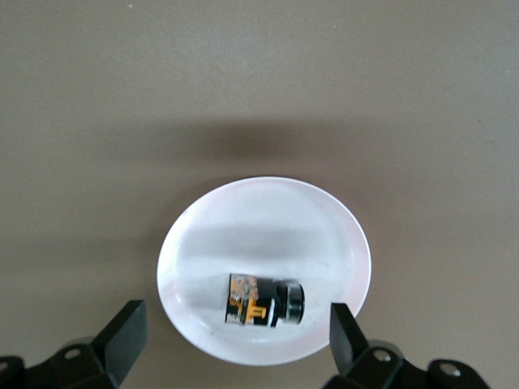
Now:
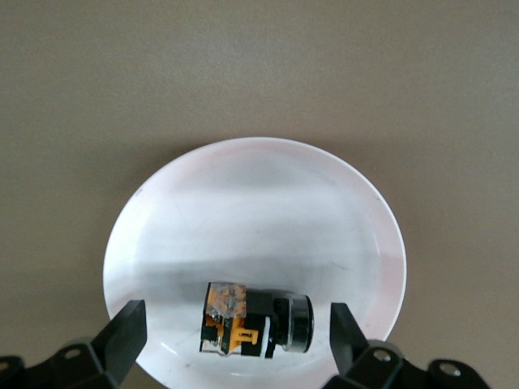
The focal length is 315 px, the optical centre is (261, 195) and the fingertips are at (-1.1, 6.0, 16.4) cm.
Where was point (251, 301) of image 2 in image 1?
[261, 288]
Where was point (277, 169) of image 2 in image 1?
[282, 196]
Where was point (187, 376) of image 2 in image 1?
[212, 340]
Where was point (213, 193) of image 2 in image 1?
[235, 211]
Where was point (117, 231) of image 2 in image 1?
[168, 239]
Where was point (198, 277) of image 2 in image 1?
[222, 269]
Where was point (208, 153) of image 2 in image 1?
[233, 185]
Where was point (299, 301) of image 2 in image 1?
[295, 288]
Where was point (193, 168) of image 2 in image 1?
[221, 195]
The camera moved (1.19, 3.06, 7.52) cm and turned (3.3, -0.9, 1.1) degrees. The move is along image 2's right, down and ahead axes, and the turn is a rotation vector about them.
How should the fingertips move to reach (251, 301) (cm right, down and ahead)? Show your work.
In image 1: (261, 288)
Lens distortion: small
Without the rotation = (261, 288) rotated by (-3.3, 0.9, -1.1) degrees = (268, 308)
Parallax in x = 268 - 251 = 17 px
Pixels from centre = 268 - 261 = 7 px
Depth = (focal length * move right - pixels from centre * move ahead) / parallax = (315 * 1.19 - 7 * 7.52) / 17 = (374.85 - 52.64) / 17 = 322.21 / 17 = 19.0 cm
Right of the camera = (x - centre x) * depth / focal length = (251 - 261) * 19.0 / 315 = -0.6 cm
Down from the camera = (y - centre y) * depth / focal length = (301 - 195) * 19.0 / 315 = 6.4 cm
From the fingertips = (right, down, depth) - fingertips = (-0.6, 6.4, 19.0) - (-1.1, 6.0, 16.4) = (0.5, 0.4, 2.6) cm
If I closed now, would that point be between the fingertips? no
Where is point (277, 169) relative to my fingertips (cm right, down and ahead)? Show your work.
In image 1: (282, 196)
Lens distortion: small
Without the rotation = (282, 196) rotated by (-3.3, 0.9, -1.1) degrees = (287, 214)
Parallax in y = 214 - 169 = 45 px
Pixels from centre = 214 - 195 = 19 px
Depth = (focal length * move down - pixels from centre * move ahead) / parallax = (315 * 3.06 - 19 * 7.52) / 45 = (963.9 - 142.88) / 45 = 821.02 / 45 = 18.2 cm
Right of the camera = (x - centre x) * depth / focal length = (277 - 261) * 18.2 / 315 = 0.9 cm
Down from the camera = (y - centre y) * depth / focal length = (169 - 195) * 18.2 / 315 = -1.5 cm
From the fingertips = (right, down, depth) - fingertips = (0.9, -1.5, 18.2) - (-1.1, 6.0, 16.4) = (2.0, -7.5, 1.8) cm
If I closed now, would that point be between the fingertips? no
